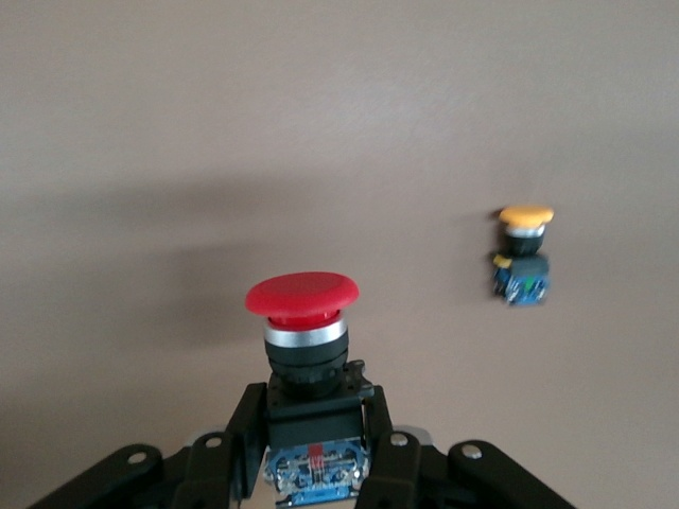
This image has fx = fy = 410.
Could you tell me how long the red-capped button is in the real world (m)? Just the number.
0.037
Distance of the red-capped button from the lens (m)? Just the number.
0.132
